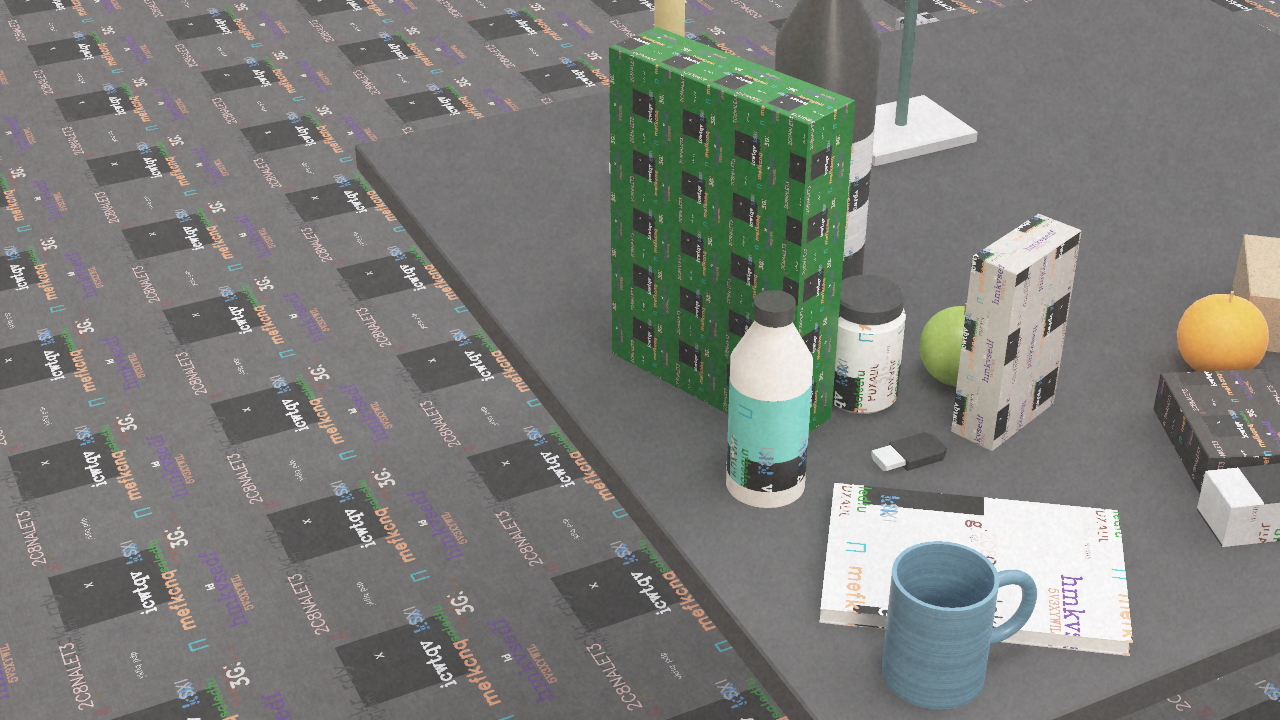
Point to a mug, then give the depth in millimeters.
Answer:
(943, 638), 1107 millimeters

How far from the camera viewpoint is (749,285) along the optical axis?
1.33 metres

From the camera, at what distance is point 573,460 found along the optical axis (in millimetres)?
2562

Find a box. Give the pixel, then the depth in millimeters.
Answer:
[1014, 330], 1318 millimeters

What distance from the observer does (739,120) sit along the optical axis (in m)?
1.27

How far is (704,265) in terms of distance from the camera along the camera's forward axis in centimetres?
136.0

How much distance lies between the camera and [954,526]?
4.191ft

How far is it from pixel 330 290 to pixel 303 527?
63.2cm

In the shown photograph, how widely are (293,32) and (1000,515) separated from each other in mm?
2895

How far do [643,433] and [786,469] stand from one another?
14.4cm

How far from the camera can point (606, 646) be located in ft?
7.33

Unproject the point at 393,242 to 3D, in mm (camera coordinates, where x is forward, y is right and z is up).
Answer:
(3092, -436, 208)

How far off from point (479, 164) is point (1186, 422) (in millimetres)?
766

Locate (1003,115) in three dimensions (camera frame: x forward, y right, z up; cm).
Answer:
(187.3, 38.9, 26.2)

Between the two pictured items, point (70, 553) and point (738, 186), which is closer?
point (738, 186)

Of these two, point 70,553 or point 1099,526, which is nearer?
point 1099,526

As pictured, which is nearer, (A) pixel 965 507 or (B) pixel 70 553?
(A) pixel 965 507

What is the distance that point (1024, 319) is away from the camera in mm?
1324

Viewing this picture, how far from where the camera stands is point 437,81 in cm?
364.9
